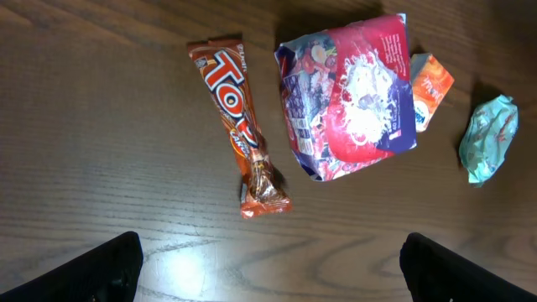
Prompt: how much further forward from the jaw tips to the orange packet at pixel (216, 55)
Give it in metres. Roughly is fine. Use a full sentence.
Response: The forward offset of the orange packet at pixel (216, 55) from the gripper's fingertips along the tool axis is 0.18 meters.

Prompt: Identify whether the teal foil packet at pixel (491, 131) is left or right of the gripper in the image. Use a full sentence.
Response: To reach the teal foil packet at pixel (491, 131), the hand has to go right.

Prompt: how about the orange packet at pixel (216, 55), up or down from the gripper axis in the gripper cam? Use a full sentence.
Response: In the gripper's camera frame, the direction toward the orange packet at pixel (216, 55) is up.

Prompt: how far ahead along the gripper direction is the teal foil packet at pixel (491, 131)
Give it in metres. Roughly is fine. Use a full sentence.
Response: Looking down the gripper's axis, the fingertips are behind the teal foil packet at pixel (491, 131) by 0.24 meters.

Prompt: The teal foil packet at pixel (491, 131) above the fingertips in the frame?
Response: Yes.

